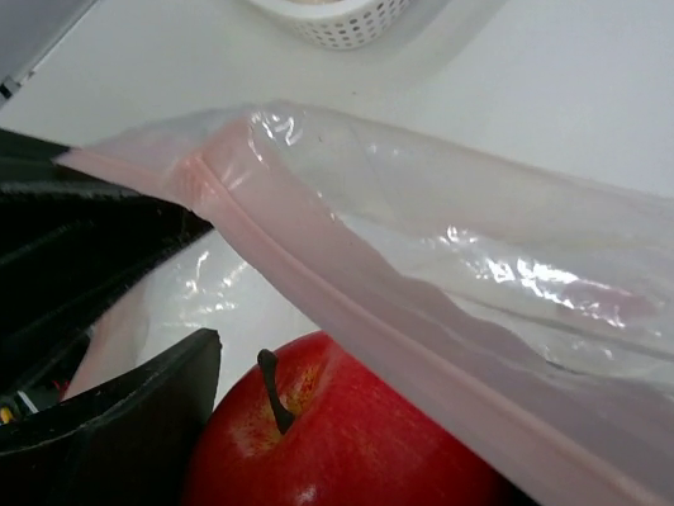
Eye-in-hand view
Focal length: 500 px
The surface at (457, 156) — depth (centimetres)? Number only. 40.4
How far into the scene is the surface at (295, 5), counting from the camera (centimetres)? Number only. 36.4
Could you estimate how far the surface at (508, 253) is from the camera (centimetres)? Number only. 37.3
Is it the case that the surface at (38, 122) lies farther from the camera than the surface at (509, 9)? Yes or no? Yes
